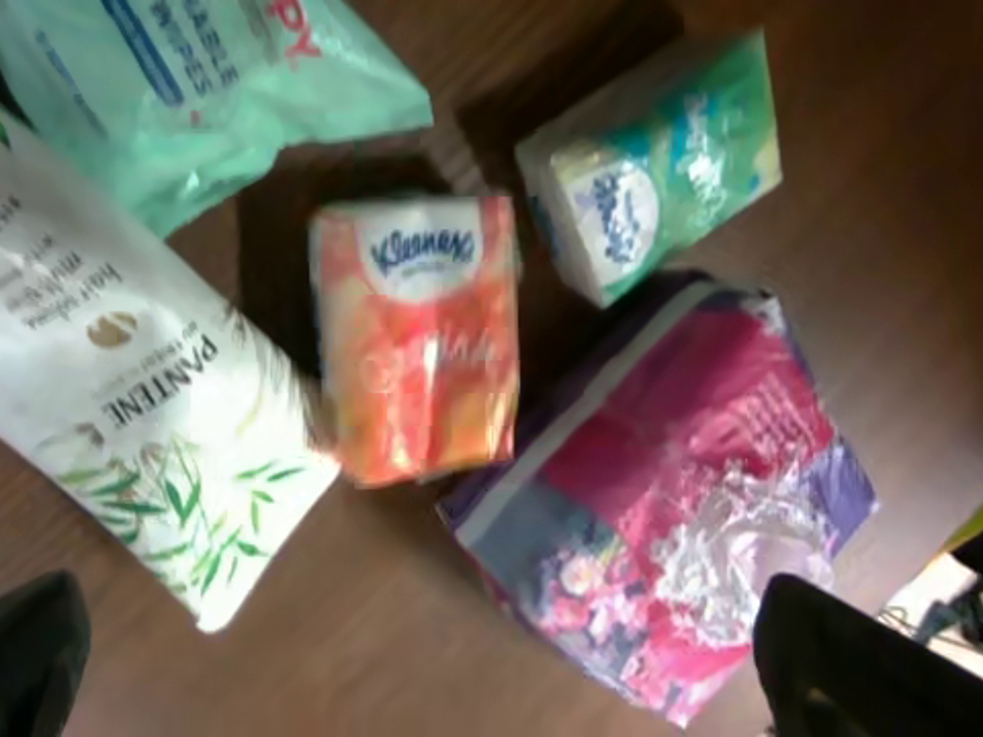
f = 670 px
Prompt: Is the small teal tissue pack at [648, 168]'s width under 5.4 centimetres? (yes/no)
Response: No.

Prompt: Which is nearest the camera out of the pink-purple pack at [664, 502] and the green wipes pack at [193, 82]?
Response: green wipes pack

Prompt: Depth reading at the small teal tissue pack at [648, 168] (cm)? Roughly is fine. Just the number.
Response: 18

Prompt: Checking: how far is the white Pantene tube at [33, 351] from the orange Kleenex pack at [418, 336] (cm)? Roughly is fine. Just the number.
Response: 9

